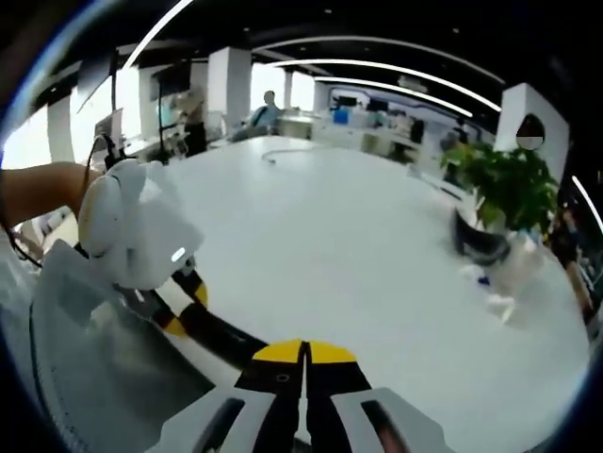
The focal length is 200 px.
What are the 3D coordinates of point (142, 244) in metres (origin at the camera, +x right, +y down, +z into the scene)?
(-0.079, 0.001, 0.074)

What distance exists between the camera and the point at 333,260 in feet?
1.049

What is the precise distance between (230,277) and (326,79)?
20.978 feet

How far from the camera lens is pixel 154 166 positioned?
79 millimetres

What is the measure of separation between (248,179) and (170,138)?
2.105m

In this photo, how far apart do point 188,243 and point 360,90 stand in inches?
244.58

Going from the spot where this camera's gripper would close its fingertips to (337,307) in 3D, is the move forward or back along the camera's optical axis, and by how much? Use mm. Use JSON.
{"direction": "forward", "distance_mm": 124}

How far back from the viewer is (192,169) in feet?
2.167

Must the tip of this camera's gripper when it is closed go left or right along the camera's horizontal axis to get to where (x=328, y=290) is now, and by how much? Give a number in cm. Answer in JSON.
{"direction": "right", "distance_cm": 2.3}

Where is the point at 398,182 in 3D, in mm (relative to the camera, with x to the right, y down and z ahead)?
(363, -232, 680)

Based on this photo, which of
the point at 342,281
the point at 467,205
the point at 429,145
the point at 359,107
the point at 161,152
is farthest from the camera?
the point at 359,107

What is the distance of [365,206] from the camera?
0.485 metres

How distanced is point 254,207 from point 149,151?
2.181 m

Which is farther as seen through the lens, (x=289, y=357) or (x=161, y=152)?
(x=161, y=152)

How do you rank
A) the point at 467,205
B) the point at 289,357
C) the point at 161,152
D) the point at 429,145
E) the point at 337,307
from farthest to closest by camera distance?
the point at 429,145, the point at 161,152, the point at 467,205, the point at 337,307, the point at 289,357

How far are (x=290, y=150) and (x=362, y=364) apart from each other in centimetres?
94.6

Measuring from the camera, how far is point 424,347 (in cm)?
20.0

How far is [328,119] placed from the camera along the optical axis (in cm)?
319.3

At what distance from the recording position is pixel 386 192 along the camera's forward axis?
1.890 ft

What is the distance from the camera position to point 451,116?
11.382 ft

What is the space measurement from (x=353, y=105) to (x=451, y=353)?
5.799 metres

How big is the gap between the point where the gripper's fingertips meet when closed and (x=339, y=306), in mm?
133

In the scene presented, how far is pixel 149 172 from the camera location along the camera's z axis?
7.2 cm

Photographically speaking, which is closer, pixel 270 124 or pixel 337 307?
pixel 337 307

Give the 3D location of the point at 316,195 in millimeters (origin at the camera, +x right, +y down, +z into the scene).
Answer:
(32, -122, 505)

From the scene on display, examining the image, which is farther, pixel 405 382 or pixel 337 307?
pixel 337 307

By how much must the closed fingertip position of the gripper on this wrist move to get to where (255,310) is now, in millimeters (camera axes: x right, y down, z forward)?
(-72, 29, 111)
